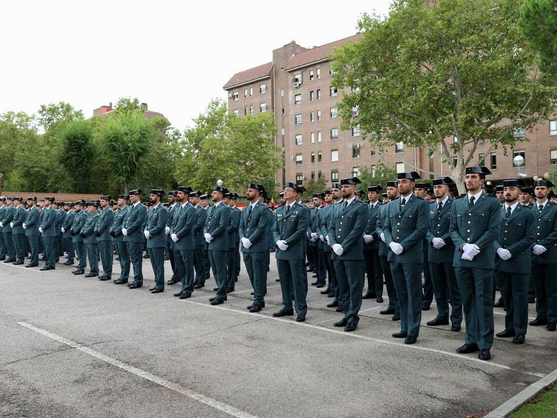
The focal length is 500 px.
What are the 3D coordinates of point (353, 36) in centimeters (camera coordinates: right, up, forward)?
(847, 1961, 5723)

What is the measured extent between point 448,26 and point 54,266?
2112 cm

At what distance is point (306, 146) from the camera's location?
63373 millimetres

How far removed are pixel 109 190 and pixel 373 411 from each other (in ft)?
178

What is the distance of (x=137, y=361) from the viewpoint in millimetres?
5454

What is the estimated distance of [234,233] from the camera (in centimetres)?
1238

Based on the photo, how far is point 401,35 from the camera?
25.9 meters

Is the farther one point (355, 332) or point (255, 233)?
point (255, 233)

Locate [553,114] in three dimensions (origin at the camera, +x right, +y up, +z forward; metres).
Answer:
(14.67, 5.07, 27.66)

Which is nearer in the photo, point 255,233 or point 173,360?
point 173,360

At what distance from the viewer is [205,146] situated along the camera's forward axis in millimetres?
49057

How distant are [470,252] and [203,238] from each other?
7.10m

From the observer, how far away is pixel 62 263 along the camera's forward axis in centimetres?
1602

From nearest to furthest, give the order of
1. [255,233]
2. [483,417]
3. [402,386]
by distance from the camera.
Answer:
[483,417]
[402,386]
[255,233]

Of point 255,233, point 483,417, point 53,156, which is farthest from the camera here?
point 53,156

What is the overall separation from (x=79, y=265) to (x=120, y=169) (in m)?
38.0

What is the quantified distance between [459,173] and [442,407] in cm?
2535

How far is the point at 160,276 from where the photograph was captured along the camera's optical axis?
35.2ft

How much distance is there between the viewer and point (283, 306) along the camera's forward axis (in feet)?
28.0

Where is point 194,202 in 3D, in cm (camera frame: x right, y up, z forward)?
(-186, 15, 1086)

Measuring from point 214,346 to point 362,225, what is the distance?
9.14 ft

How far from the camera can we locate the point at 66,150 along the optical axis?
50.9 meters

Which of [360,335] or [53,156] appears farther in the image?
[53,156]
